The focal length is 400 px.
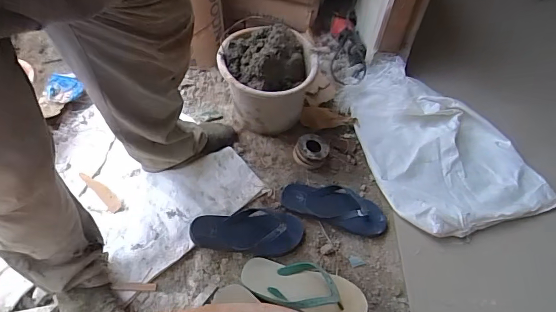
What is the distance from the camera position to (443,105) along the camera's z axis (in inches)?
43.34

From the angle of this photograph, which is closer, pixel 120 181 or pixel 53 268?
pixel 53 268

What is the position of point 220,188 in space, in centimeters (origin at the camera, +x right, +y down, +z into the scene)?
(-13.9, 7.8, 95.7)

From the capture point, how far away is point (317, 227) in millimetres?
946

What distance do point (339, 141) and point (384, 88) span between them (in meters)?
0.21

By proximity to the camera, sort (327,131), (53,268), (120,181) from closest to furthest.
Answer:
1. (53,268)
2. (120,181)
3. (327,131)

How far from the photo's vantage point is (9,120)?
1.491 feet

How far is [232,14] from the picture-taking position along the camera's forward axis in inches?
49.94

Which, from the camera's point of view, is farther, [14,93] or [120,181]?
[120,181]

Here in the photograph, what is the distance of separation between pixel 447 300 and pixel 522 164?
1.349ft

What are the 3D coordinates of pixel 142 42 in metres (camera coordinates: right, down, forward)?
(-0.224, -0.188, 0.658)

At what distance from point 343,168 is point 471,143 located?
35.7 cm

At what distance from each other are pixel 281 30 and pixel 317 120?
27.2 cm

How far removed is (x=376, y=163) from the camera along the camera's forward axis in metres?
1.03

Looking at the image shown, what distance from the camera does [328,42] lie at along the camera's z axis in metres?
1.33

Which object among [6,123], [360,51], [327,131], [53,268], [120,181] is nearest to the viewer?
[6,123]

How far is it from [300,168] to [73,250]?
548mm

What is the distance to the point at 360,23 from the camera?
4.189 ft

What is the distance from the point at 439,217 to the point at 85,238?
0.75 meters

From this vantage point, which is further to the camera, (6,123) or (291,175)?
(291,175)

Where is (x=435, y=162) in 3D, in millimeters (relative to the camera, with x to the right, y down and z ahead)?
(409, 17, 1029)

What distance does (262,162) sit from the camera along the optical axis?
1.03 m

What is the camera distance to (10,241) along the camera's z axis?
0.60m
